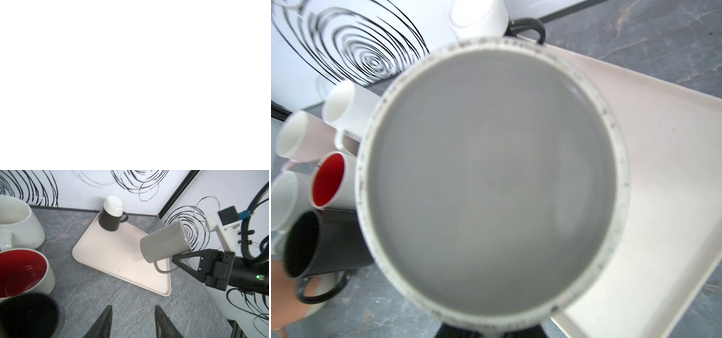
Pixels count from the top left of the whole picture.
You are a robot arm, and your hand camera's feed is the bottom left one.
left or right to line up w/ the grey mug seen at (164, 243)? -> right
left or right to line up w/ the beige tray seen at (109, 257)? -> left
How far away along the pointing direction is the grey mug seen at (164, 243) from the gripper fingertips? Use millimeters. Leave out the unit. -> 156
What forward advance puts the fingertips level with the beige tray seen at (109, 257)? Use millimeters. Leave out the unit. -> 239
